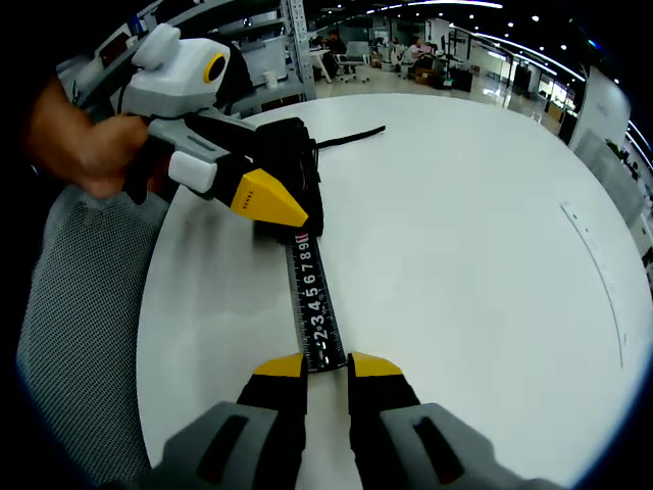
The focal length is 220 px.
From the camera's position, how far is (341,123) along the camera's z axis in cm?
32.2

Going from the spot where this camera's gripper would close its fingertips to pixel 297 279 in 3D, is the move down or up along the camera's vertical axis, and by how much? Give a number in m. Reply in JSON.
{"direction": "up", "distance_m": 0.043}

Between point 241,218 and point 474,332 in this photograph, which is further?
point 241,218

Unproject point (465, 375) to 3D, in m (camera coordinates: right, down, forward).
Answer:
(0.093, 0.084, 0.109)

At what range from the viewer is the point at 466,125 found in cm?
32.1

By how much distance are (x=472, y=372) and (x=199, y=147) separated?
0.24 metres

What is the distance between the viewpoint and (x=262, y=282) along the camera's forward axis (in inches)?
6.51

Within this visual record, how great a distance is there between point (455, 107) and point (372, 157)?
1.275 ft

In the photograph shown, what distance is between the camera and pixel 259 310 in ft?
0.50

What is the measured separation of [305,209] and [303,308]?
76 millimetres

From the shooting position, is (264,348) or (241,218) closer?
(264,348)

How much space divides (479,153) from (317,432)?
15.43 inches

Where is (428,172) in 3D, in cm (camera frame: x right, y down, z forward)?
(11.7, -9.6, 22.7)

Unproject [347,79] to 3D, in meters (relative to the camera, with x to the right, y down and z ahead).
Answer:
(0.326, -3.348, 3.170)

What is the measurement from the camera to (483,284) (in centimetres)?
14.4

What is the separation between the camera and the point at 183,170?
10.6cm

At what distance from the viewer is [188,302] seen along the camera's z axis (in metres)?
0.16

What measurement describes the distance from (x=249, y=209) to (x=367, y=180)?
14.0 centimetres

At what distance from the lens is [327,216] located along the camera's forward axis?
0.648 ft

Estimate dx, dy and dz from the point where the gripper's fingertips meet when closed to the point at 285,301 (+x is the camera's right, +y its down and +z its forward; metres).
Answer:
(-0.038, -0.025, 0.029)

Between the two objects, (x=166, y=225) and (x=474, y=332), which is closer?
(x=474, y=332)

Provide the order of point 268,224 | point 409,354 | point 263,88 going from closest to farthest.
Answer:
1. point 409,354
2. point 268,224
3. point 263,88

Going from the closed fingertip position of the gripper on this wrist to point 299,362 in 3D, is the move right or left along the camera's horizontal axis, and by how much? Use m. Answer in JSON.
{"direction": "left", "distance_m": 0.019}

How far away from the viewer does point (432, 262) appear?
16.1 cm

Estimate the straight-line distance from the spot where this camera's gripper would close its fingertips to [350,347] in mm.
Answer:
11

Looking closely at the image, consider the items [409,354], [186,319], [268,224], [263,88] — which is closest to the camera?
[409,354]
